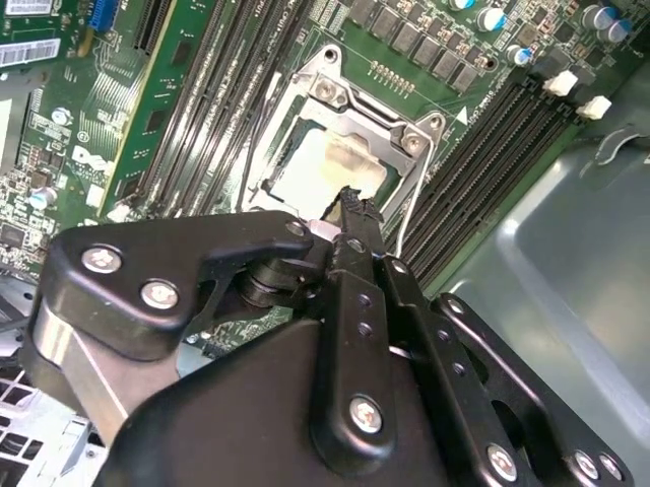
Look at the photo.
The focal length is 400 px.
depth of the spot at pixel x=129, y=171
[mm] Leave out the unit.
Answer: 171
The spot at pixel x=91, y=450 is how far from the spot at pixel x=121, y=417? [mm] Leave out the unit.
Answer: 170
How much larger is the depth of the spot at pixel x=510, y=102 than that of the spot at pixel x=136, y=380? [mm] Leave out the unit.
Answer: 114
Depth of the spot at pixel x=91, y=450 from the viewer? [mm] Leave out the unit.
Answer: 190
Does the spot at pixel x=121, y=417 lie farther from the camera than the spot at pixel x=182, y=20?
Answer: no
Range to the spot at pixel x=325, y=337? [mm] Leave out the unit.
Answer: 79
